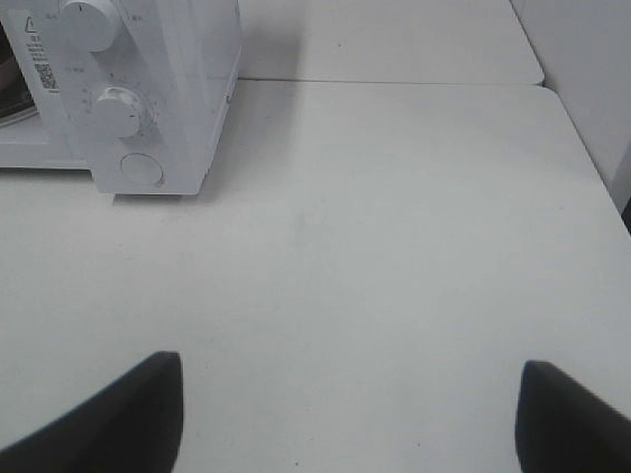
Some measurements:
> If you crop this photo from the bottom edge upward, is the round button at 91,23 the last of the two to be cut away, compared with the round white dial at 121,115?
yes
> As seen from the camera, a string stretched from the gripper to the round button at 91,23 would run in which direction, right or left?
left
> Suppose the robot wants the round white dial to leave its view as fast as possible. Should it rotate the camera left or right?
right
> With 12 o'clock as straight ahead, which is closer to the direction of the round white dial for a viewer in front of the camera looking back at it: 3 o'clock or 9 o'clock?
3 o'clock
